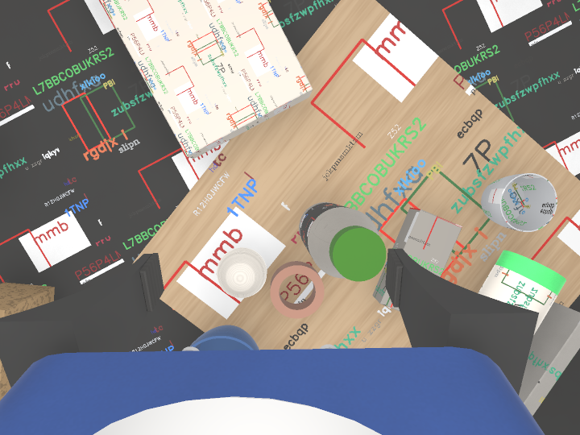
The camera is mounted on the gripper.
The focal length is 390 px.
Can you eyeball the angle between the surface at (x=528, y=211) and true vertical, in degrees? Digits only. 10
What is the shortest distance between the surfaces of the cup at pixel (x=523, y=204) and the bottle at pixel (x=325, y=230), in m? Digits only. 0.119
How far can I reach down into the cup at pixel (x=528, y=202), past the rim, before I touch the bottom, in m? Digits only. 0.035
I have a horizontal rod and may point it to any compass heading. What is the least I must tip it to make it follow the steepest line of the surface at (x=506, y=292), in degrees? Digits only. 50
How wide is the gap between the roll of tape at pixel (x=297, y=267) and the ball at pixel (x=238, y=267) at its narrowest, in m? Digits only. 0.006
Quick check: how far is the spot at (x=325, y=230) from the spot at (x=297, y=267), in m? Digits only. 0.103
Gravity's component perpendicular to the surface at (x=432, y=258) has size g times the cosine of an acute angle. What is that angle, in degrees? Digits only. 0
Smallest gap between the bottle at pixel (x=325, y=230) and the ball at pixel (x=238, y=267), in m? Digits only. 0.037
